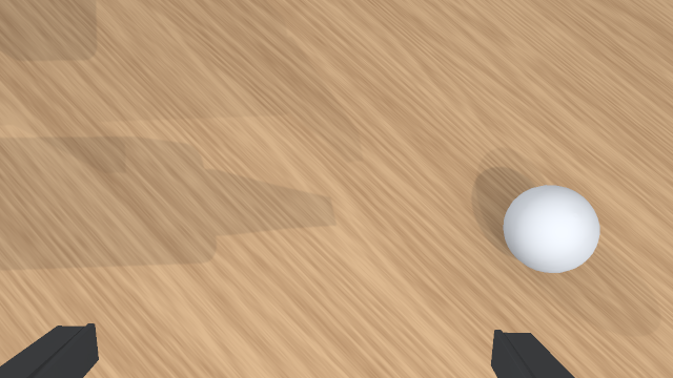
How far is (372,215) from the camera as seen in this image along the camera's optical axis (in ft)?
0.77

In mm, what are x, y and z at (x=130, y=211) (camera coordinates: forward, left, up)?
(222, 98, -11)

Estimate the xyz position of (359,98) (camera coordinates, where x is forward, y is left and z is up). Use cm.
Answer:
(25.9, -1.3, 5.0)

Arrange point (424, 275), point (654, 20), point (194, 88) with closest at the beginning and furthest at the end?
1. point (424, 275)
2. point (194, 88)
3. point (654, 20)

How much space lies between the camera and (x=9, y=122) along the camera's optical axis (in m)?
0.23

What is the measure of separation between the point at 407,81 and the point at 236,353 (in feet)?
0.56

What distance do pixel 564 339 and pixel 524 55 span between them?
0.17m

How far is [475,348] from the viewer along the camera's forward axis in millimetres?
218

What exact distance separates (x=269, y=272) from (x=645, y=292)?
190 mm

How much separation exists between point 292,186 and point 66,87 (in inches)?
5.03

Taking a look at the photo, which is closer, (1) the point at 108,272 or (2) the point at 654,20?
(1) the point at 108,272

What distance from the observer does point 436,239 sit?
0.23 meters

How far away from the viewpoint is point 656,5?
312mm

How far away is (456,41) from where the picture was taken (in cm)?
28.1

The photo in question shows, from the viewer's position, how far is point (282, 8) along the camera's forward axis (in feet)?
0.90

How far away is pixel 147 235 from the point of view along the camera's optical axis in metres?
0.22
